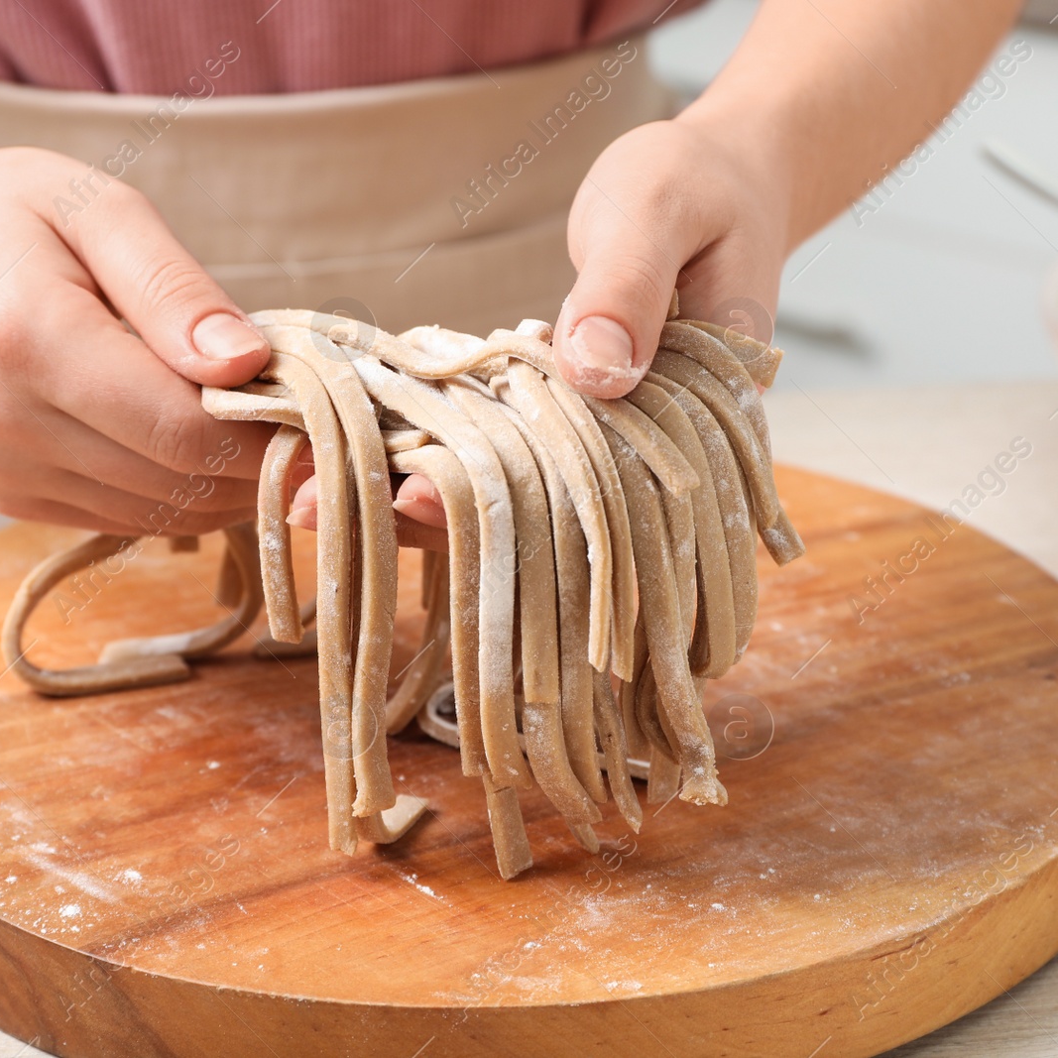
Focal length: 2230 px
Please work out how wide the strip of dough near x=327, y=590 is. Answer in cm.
0.9 centimetres
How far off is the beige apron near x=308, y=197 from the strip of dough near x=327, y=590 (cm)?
24.6 centimetres
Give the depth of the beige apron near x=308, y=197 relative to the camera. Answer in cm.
77.2 centimetres
